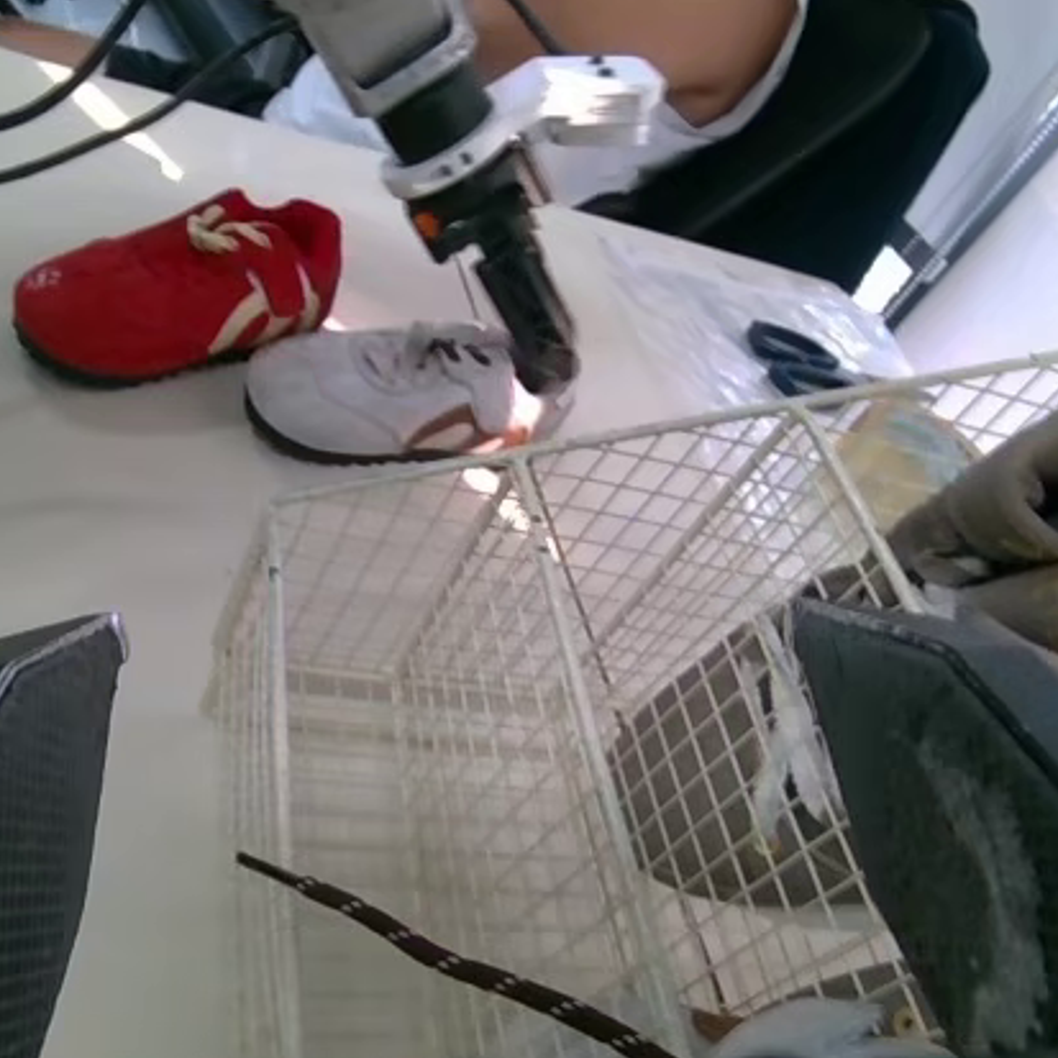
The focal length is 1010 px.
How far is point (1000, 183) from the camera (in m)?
0.959
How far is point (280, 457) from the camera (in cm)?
45.9
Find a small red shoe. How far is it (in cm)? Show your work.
Position in the image: (229, 277)
Edge pixels: (28, 353), (339, 235)
Apparent size = √((339 - 28)² + (353 - 235)²) = 333 px
True size ≈ 15.9 cm
Distance from the camera = focal length × true size / apparent size = 1010 × 15.9 / 333 = 48.2 cm
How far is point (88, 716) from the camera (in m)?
0.092
